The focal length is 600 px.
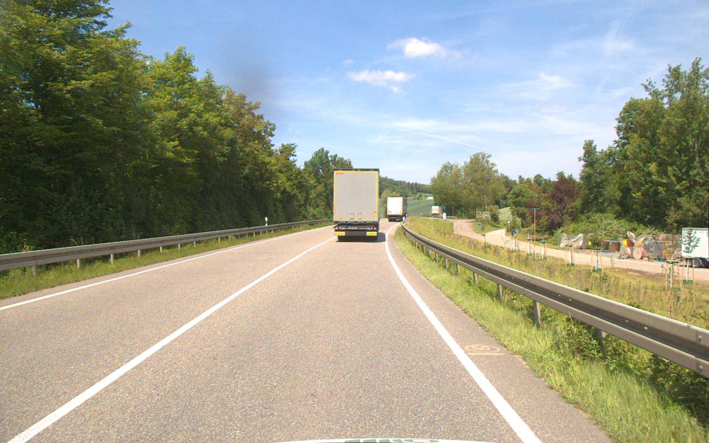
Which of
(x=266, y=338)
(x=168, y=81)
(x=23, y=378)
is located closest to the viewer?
(x=23, y=378)

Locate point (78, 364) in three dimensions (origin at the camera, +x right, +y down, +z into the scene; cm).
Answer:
(-295, 147, 625)

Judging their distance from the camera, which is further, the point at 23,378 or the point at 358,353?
the point at 358,353

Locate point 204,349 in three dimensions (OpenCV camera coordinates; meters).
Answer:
(-1.80, 1.45, 6.90)

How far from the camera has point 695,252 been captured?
2021 inches

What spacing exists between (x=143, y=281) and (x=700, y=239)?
166ft

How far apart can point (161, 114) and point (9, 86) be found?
10.6 meters

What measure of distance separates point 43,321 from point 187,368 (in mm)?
3858

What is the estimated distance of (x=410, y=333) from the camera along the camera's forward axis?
25.9 ft

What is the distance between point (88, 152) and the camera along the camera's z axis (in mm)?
21375

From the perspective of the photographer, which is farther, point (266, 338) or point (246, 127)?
point (246, 127)

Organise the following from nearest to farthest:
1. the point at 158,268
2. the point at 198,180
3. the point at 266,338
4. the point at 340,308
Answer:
the point at 266,338, the point at 340,308, the point at 158,268, the point at 198,180

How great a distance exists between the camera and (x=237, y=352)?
6782mm

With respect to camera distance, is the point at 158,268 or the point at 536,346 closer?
the point at 536,346

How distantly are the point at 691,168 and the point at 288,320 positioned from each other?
226 feet

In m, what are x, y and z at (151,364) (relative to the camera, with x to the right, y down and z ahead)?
(-2.17, 1.45, 6.19)

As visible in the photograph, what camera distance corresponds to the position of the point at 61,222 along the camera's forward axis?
67.6 ft

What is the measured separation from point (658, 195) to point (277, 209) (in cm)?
4299

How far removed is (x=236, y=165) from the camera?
136ft

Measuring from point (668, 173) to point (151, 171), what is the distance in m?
56.0

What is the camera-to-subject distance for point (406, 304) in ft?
34.3

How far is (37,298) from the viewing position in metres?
10.9

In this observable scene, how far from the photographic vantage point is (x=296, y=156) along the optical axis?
207 feet
